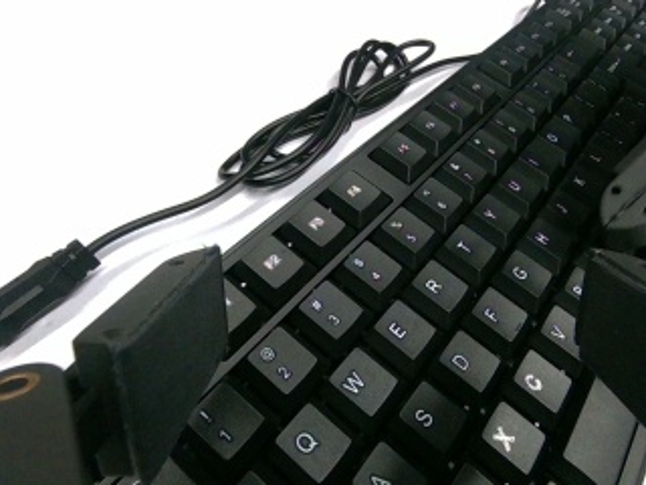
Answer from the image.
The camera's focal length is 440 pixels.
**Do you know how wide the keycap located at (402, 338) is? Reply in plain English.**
It measures about 0.7 inches.

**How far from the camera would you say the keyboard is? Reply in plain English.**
The camera is 4.6 inches from the keyboard.

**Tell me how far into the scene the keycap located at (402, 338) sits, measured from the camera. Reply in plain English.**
About 4.8 inches.

